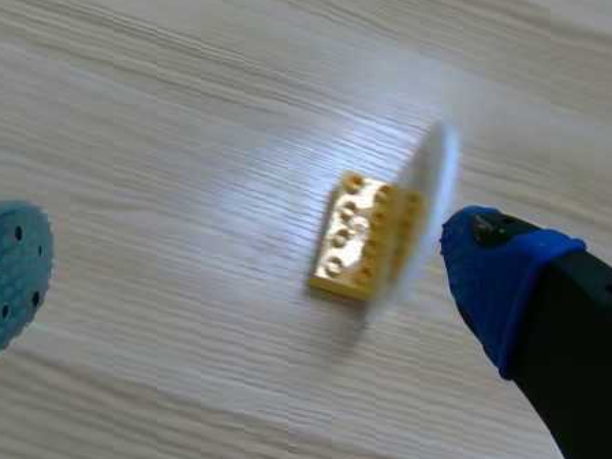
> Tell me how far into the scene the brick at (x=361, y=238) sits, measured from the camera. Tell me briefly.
Approximately 12.0 inches.
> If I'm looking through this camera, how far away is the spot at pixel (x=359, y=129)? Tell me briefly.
Estimated at 13.4 inches.
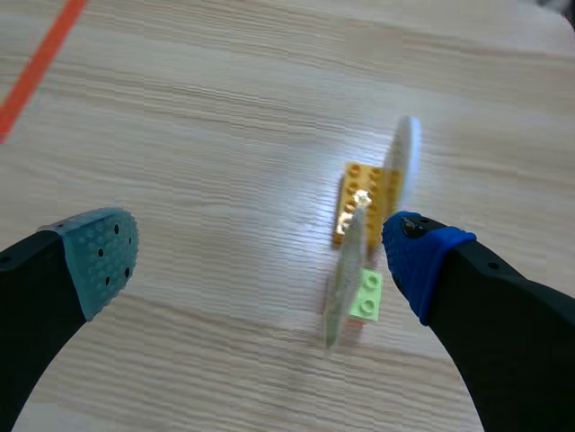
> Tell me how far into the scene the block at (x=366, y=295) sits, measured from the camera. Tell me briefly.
Approximately 10.0 inches.
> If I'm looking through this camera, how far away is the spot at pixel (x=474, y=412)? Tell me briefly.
Estimated at 10.2 inches.
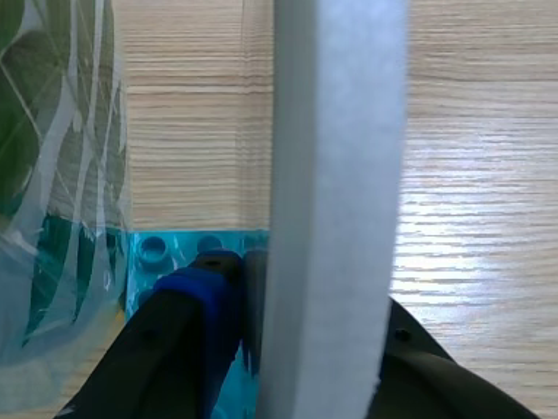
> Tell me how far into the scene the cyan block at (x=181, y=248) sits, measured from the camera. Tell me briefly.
Approximately 7.3 inches.
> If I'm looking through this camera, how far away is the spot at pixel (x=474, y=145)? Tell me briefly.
Estimated at 8.4 inches.
